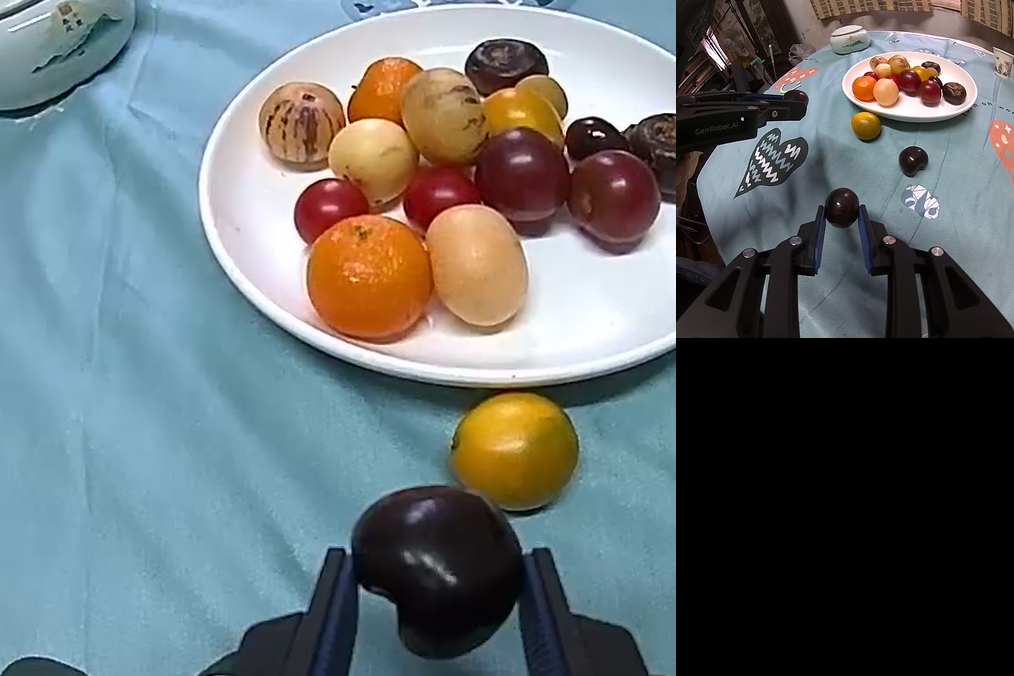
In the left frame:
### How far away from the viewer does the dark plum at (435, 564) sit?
It's about 11.1 cm away.

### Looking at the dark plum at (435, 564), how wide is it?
2.5 cm, roughly.

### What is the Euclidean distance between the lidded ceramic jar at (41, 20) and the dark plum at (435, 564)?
The distance is about 40.8 cm.

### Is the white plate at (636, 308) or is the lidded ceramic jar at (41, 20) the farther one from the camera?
Looks like the lidded ceramic jar.

